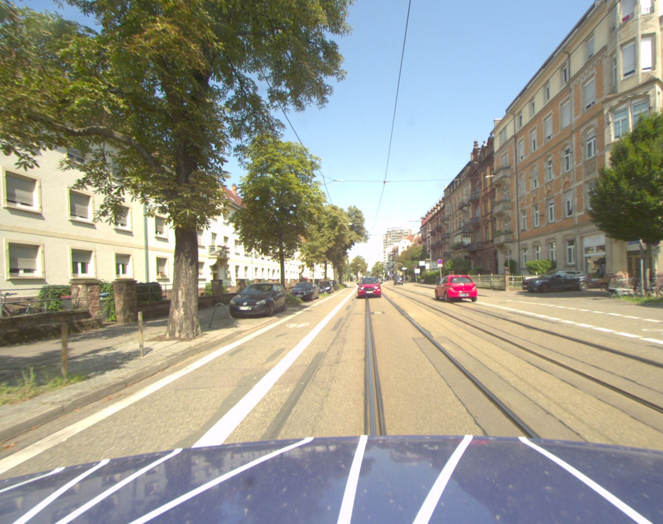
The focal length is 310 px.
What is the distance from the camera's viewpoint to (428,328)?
29.5ft

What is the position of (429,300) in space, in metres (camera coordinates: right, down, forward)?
(6.29, 2.42, 18.88)

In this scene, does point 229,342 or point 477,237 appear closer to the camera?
point 229,342

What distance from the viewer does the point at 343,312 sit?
1481cm

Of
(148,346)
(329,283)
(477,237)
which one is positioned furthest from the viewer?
(477,237)

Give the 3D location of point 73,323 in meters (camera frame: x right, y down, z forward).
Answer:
(-7.73, 1.91, 10.23)

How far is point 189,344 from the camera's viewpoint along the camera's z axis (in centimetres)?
797

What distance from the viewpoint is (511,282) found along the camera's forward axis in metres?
28.3

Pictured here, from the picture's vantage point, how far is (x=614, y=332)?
7106 mm

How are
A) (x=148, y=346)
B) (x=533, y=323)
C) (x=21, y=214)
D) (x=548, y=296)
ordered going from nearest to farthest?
1. (x=148, y=346)
2. (x=533, y=323)
3. (x=21, y=214)
4. (x=548, y=296)

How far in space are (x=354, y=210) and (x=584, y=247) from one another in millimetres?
32213

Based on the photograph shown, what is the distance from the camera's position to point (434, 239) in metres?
74.9

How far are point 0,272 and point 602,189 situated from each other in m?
27.5

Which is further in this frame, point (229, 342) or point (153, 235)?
point (153, 235)

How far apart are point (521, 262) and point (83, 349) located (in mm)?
36115

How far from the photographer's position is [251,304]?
43.0 feet

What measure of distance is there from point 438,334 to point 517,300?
1210 cm

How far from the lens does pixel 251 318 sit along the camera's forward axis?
1409cm

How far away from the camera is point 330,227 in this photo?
37.7 m

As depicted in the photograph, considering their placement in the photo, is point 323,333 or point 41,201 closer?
point 323,333

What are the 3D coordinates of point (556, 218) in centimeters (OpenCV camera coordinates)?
(2016, -392, 2578)

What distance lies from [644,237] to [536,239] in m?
16.2

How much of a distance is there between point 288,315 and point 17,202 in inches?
498
